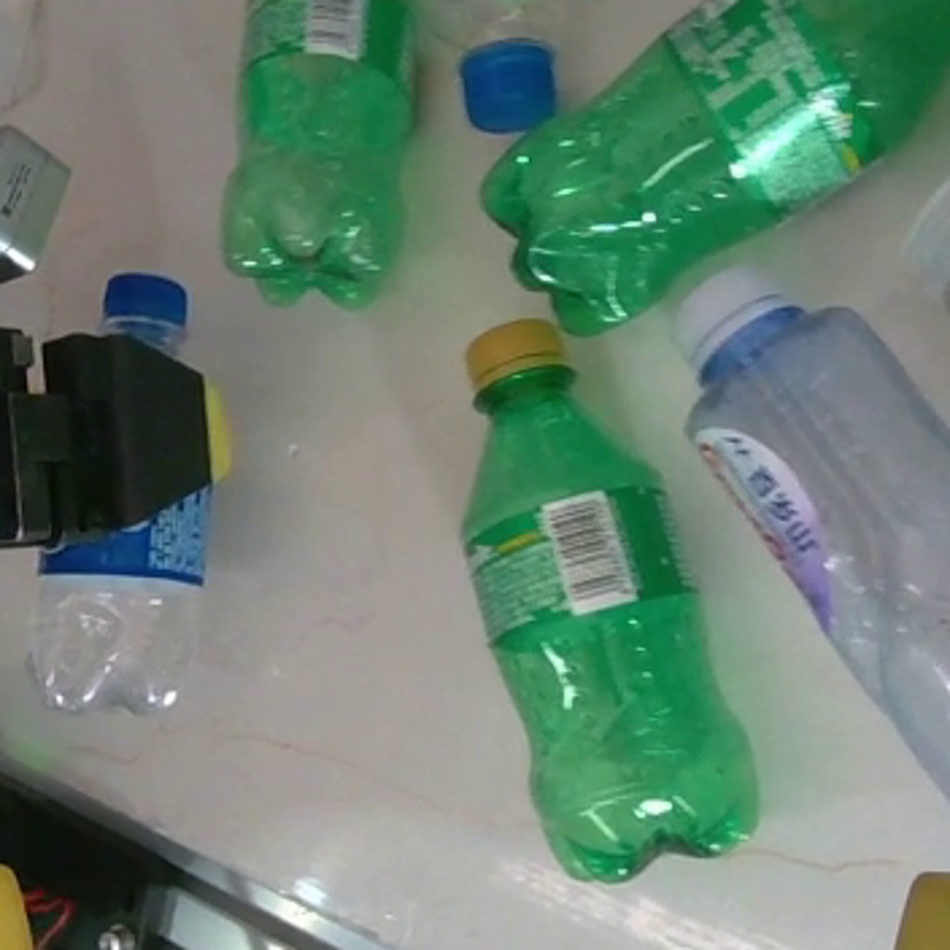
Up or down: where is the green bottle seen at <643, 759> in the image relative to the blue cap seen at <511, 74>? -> down
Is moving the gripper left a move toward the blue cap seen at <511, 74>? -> Nope.
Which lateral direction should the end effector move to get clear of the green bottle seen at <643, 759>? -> left
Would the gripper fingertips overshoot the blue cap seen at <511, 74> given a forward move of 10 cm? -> Nope.
